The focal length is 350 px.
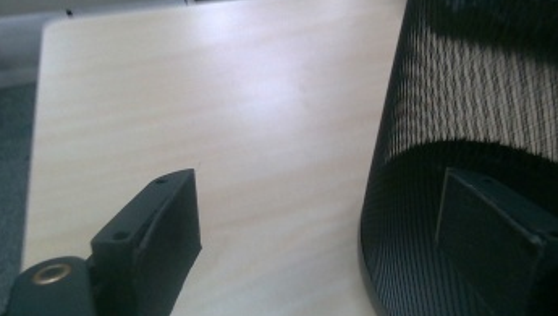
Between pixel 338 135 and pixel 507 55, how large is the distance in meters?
0.187

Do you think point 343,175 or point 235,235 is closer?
point 235,235

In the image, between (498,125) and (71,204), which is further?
(71,204)

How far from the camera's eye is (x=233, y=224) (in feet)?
0.770

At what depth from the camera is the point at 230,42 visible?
1.302 ft

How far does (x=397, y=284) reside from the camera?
0.600ft

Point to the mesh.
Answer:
[461,96]

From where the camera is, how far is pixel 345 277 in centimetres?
21.2

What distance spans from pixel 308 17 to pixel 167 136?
261mm

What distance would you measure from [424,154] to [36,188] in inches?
10.06

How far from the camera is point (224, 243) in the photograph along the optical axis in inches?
8.87

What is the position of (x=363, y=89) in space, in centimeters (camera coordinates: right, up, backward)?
(8.2, 6.6, -34.5)

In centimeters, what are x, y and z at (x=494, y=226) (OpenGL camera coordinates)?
(4.6, -1.5, -7.4)

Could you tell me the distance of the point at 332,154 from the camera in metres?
0.282

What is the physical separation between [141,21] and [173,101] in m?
0.164

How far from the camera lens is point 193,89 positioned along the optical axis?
0.334 meters

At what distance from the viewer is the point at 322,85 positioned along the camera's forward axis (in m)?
0.346

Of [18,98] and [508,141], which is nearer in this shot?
[508,141]
